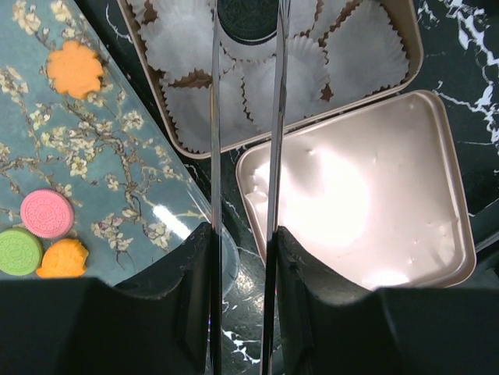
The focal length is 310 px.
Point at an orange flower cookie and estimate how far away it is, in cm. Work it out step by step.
Location: (74, 69)
Opposite edges: (63, 45), (87, 94)
Size in pixels = √((87 − 63)² + (94 − 45)²) = 55 px
Physical size ≈ 4.2 cm
Distance from the camera = focal length × physical size / size in pixels = 310 × 4.2 / 55 = 23.7 cm
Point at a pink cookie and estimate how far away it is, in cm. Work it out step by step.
Location: (47, 212)
Opposite edges: (20, 214), (73, 214)
Size in pixels = 73 − 20 = 53 px
Physical size ≈ 4.6 cm
Distance from the camera = focal length × physical size / size in pixels = 310 × 4.6 / 53 = 26.9 cm
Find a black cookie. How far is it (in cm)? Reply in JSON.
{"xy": [248, 19], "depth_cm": 14.1}
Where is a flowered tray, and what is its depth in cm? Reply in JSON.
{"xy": [118, 156], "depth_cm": 26.6}
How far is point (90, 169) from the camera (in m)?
0.268
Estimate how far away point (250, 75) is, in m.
0.235
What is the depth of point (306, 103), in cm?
23.5
